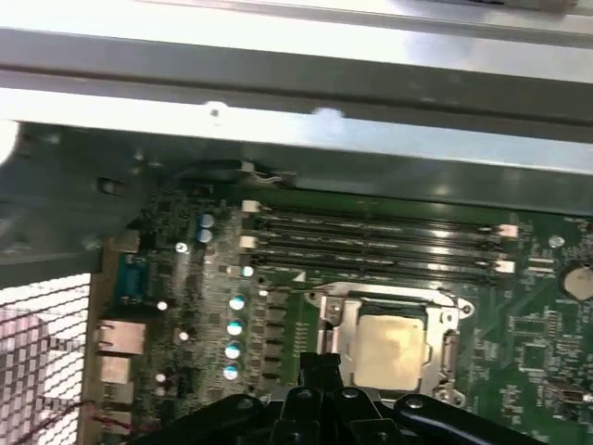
(1) Compute the depth of the surface at (x=109, y=171) in camera coordinates. Roughly is fine.
Solution: 14 centimetres
(2) does the surface at (x=33, y=311) sit closer to the lens than the surface at (x=52, y=120) does
Return a boolean.
Solution: false
(3) Where along the depth axis is the cpu seen at (x=394, y=348), counting from the camera? Roughly is fine.
Solution: 21 centimetres
(4) Say the depth of the surface at (x=449, y=359). Roughly is fine.
Solution: 22 centimetres
(5) How far away from the viewer does the surface at (x=303, y=273) sit? Roughly is fine.
Solution: 22 centimetres
